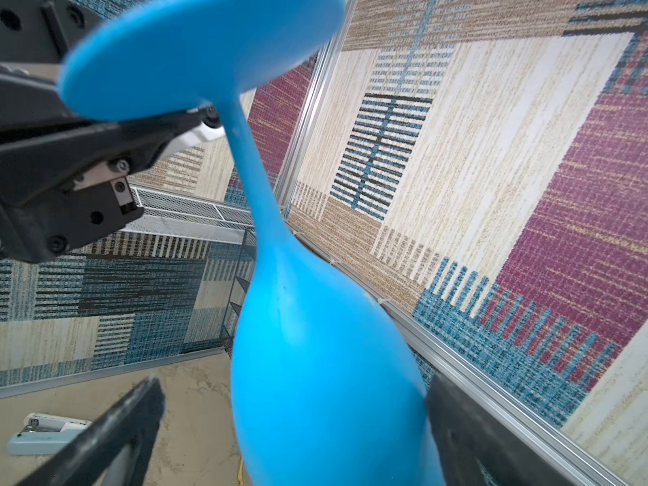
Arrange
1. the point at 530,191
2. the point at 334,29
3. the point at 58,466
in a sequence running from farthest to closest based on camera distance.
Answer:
the point at 530,191 > the point at 334,29 > the point at 58,466

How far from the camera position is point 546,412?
38.7 cm

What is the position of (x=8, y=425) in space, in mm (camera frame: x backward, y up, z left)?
(-412, -292, 540)

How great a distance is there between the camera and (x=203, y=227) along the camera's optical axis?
0.574 m

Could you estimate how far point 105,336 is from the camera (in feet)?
1.933

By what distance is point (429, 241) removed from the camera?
489 millimetres

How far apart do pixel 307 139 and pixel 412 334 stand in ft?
1.621

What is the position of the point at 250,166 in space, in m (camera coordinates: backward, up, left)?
(-0.085, 0.023, 0.024)

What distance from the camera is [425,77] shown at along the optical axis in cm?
50.3

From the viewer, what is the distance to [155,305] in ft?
2.107

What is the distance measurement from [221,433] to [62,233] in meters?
0.602

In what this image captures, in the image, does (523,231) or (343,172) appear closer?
(523,231)

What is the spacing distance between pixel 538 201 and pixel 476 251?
0.096m

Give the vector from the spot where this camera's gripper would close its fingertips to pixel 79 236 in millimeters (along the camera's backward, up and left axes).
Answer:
(-24, 53, 108)

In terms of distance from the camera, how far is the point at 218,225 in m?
0.597

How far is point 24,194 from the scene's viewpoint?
0.094 meters

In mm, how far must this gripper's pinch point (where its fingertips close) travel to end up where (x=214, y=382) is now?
691

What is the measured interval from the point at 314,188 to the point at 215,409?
0.538 m

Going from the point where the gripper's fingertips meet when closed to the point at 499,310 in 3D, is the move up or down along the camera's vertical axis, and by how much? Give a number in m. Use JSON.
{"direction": "down", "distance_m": 0.040}

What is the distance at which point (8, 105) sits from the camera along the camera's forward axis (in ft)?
0.270

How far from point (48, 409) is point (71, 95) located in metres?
0.686

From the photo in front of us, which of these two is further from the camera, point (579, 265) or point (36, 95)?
point (579, 265)

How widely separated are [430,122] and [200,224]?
0.483m

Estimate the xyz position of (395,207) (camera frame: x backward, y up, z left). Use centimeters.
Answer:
(-53.3, 6.4, -13.2)

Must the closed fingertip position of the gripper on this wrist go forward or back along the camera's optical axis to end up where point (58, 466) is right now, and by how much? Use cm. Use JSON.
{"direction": "back", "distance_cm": 3.9}

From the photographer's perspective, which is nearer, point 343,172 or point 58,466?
point 58,466

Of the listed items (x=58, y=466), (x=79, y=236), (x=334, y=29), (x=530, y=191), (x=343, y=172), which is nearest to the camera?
(x=58, y=466)
